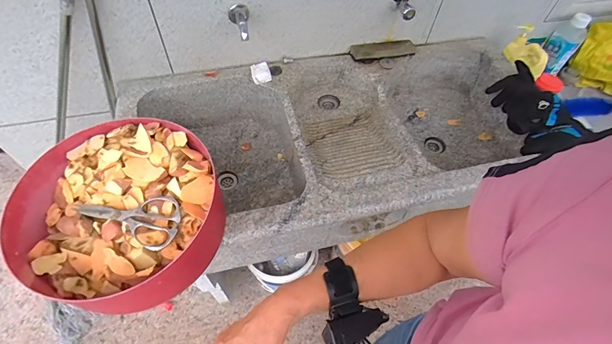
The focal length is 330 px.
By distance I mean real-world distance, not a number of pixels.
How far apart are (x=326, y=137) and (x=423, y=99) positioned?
1.759 ft

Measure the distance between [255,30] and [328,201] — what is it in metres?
0.51

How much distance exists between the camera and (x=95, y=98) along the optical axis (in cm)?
92.1

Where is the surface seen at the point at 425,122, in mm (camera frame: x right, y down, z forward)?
(424, -176, 1185)

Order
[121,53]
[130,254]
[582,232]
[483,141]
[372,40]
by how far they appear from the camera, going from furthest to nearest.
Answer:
[483,141]
[372,40]
[121,53]
[130,254]
[582,232]

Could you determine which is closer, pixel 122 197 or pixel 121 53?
pixel 122 197

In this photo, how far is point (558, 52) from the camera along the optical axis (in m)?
1.28

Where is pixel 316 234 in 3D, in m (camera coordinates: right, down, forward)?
(0.025, 0.159, 0.843)

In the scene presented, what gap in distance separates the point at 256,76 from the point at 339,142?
299 mm

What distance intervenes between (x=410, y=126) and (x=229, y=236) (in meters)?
0.77

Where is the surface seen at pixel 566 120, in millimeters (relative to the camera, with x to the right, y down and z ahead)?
(703, -139, 902)

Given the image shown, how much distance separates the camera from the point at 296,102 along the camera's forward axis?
102.3 centimetres

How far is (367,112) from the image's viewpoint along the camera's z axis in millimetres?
1019

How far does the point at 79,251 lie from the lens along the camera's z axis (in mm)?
596

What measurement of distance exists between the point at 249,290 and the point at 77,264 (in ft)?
2.79

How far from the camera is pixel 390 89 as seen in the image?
118.2 centimetres

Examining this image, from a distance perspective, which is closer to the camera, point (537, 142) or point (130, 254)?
point (130, 254)

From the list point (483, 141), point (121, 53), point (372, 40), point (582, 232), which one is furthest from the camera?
point (483, 141)

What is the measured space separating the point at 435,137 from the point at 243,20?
747mm

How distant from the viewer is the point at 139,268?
1.962ft

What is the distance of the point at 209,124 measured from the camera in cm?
106.9

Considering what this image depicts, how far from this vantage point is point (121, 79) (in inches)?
35.13

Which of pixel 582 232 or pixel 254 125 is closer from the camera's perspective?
pixel 582 232
